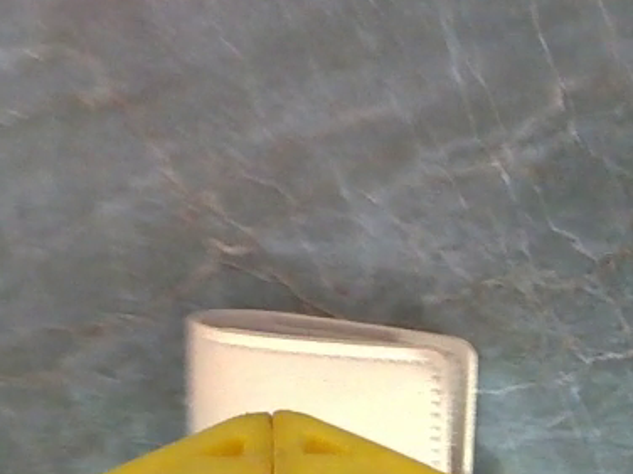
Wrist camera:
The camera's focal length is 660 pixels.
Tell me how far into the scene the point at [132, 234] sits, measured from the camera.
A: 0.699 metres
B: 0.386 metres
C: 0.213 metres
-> C
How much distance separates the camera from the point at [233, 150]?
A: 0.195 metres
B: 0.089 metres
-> A
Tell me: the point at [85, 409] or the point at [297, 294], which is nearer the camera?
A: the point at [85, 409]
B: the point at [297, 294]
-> B
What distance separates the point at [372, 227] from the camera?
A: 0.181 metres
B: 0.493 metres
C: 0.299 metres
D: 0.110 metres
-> A
